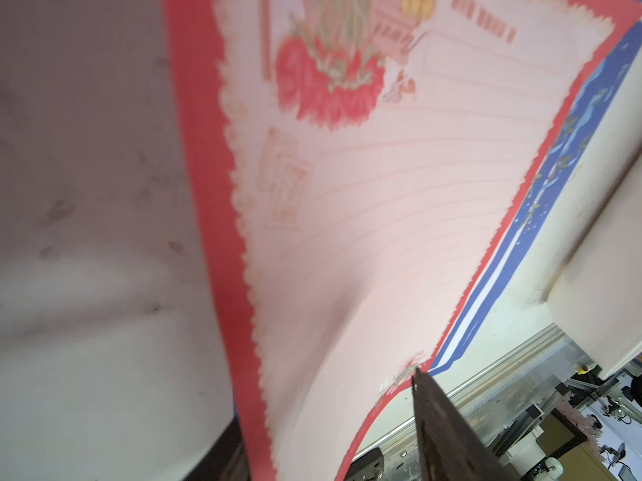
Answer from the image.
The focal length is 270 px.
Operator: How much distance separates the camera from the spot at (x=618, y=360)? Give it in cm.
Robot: About 18.6 cm from the camera.
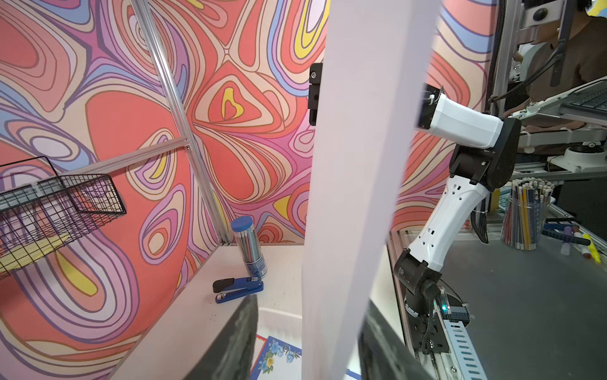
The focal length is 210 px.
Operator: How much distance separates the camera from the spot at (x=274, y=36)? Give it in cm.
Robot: About 64.4 cm from the camera.
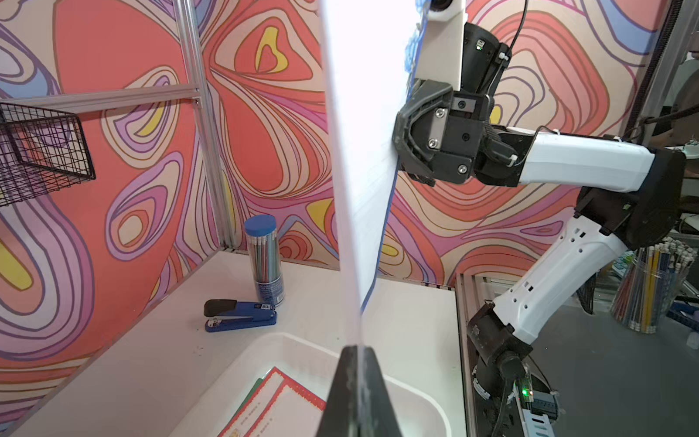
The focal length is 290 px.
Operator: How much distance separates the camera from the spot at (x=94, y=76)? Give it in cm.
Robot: About 56.8 cm from the camera.
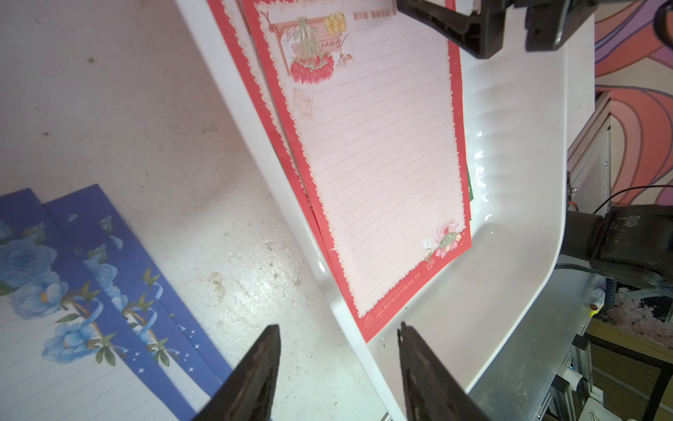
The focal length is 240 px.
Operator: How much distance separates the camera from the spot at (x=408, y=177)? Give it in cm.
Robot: About 21.3 cm from the camera.
